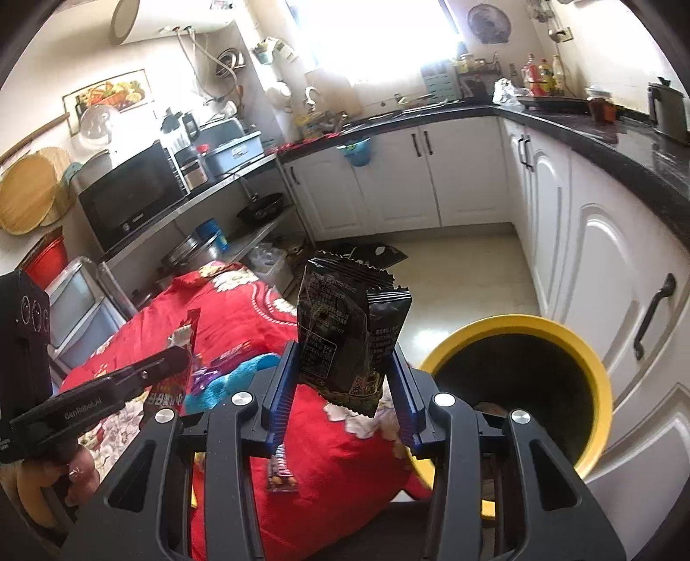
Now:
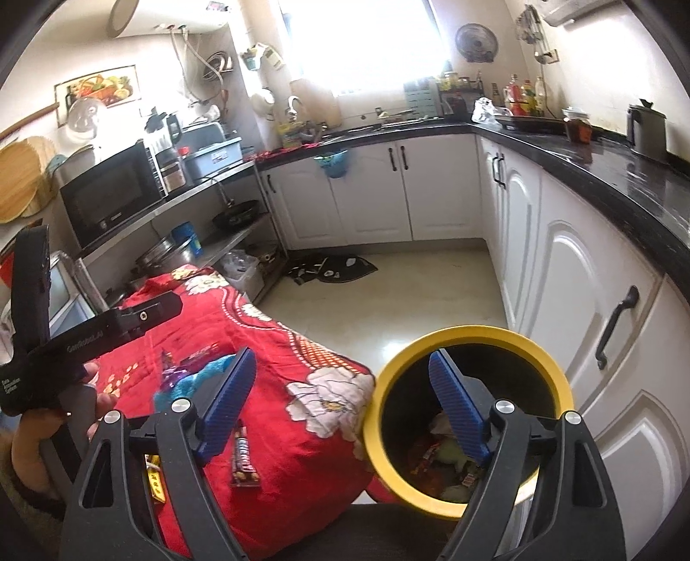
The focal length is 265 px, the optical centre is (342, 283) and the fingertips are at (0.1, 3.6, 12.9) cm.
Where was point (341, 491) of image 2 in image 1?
[378, 492]
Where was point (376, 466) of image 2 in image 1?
[414, 464]
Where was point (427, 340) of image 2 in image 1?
[468, 333]
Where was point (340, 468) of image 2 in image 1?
[379, 468]
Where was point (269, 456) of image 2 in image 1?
[307, 459]
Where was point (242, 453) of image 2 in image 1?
[278, 456]
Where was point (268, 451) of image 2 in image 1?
[306, 454]
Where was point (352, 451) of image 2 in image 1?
[392, 450]
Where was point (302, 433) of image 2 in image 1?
[342, 434]
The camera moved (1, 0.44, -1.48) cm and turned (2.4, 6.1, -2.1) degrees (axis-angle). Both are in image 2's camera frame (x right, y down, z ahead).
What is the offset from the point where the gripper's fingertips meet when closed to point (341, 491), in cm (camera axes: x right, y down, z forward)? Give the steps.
Same point in image 1: (378, 492)
Lens distortion: too large to triangulate
Depth by eye ≈ 22.8 cm
Right of the camera ≈ -0.2 cm
Down from the camera ≈ 23.1 cm
Offset = (right, down, depth) - fingertips = (-0.2, 23.1, 22.8) - (0.1, 3.6, 12.9) = (-0.3, 19.5, 9.9) cm
Between the fingers? no
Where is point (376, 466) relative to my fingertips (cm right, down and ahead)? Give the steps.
Same point in image 1: (414, 464)
Lens distortion: too large to triangulate
Depth by eye ≈ 23.2 cm
Right of the camera ≈ 3.6 cm
Down from the camera ≈ 19.4 cm
Offset = (right, down, depth) - fingertips = (3.6, 19.4, 23.2) - (0.1, 3.6, 12.9) = (3.5, 15.8, 10.3) cm
Between the fingers? no
